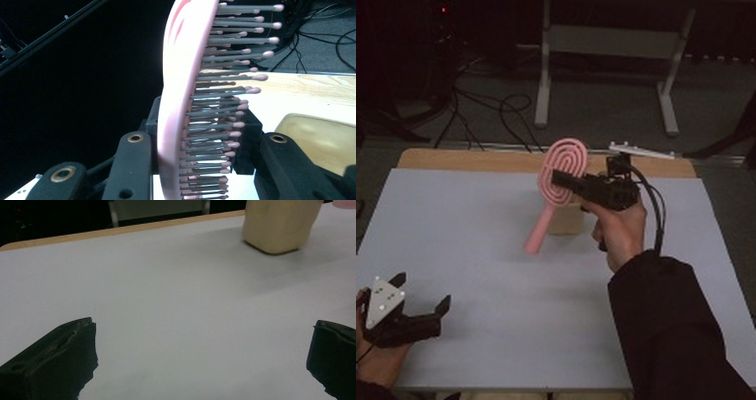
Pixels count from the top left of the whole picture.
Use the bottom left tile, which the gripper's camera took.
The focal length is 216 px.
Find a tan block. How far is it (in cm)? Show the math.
Pixel: (279, 225)
Edge pixels: (243, 227), (310, 227)
Size in pixels = 310 - 243 = 67 px
Physical size ≈ 9.6 cm
Distance from the camera = focal length × physical size / size in pixels = 216 × 9.6 / 67 = 30.9 cm
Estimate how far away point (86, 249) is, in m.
0.35
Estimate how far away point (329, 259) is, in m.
0.32
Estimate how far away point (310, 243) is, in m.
0.36
